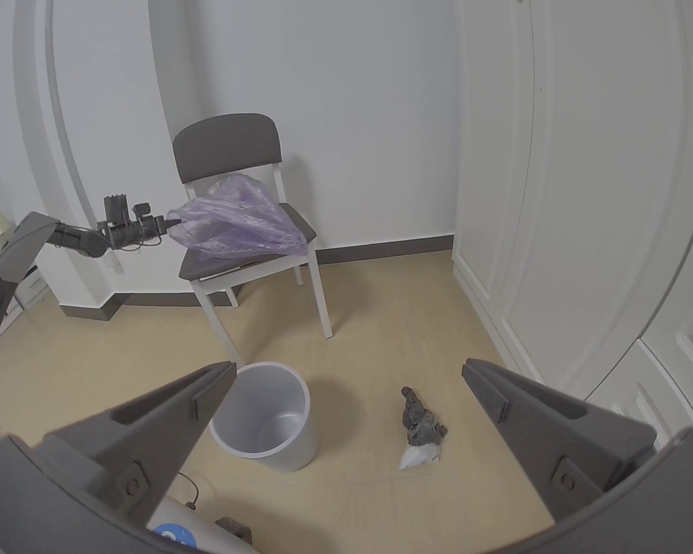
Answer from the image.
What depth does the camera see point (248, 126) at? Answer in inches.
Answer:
29.1 inches
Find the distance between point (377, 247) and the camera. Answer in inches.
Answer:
50.0 inches
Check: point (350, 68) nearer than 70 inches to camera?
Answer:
yes
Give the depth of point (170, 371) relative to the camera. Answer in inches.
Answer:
32.5 inches
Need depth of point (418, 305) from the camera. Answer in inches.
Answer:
39.5 inches
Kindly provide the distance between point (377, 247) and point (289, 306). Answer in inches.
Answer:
21.2 inches
